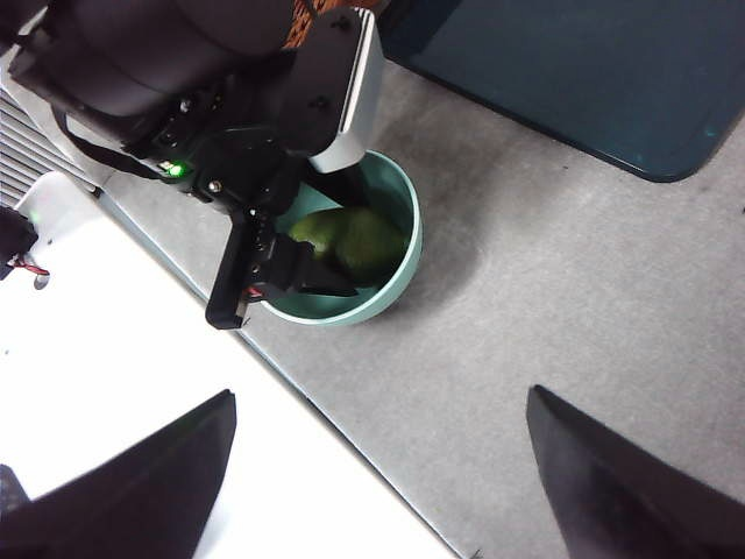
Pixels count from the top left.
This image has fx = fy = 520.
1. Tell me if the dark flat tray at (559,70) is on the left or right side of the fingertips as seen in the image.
right
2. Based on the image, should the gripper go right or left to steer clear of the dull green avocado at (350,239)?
right
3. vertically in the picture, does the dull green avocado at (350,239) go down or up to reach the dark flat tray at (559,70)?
up
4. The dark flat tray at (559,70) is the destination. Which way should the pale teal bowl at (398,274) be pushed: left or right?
right
